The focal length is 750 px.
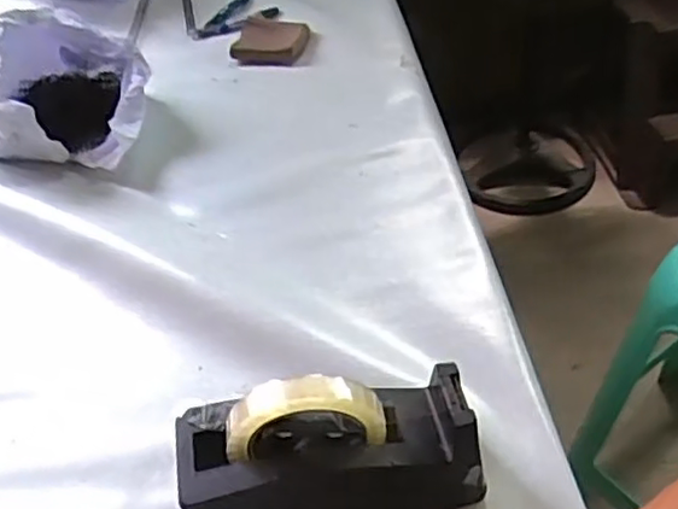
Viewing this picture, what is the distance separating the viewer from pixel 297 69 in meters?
1.014

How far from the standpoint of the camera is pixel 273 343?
668 millimetres

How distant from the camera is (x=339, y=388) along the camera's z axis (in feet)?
1.546

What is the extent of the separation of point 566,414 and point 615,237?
1.942 feet

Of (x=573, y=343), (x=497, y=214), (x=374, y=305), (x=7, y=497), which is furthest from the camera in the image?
(x=497, y=214)

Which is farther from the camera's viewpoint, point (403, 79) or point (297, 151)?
point (403, 79)

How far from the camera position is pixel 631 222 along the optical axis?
2023mm

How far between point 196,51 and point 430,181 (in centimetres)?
46.1

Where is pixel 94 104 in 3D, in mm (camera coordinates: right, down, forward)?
(-320, -197, 1009)

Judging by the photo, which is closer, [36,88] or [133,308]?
[133,308]

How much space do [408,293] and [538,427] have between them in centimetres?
18.4

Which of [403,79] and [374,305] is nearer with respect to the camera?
[374,305]

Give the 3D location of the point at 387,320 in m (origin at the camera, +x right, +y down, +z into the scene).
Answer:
(0.044, 0.060, 0.674)

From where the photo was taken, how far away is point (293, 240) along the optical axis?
0.773 metres

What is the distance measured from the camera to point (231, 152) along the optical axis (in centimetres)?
89.3

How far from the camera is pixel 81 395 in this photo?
655mm

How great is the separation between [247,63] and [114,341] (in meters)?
0.498

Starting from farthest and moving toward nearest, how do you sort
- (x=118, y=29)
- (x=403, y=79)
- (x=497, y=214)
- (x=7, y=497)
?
1. (x=497, y=214)
2. (x=118, y=29)
3. (x=403, y=79)
4. (x=7, y=497)

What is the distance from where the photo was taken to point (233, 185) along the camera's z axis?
84.0cm

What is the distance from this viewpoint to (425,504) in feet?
1.692

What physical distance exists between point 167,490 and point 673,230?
1826mm

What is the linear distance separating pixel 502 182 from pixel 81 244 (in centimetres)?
152.8

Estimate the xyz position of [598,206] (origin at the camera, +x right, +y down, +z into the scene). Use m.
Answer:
(0.746, -0.137, 2.104)
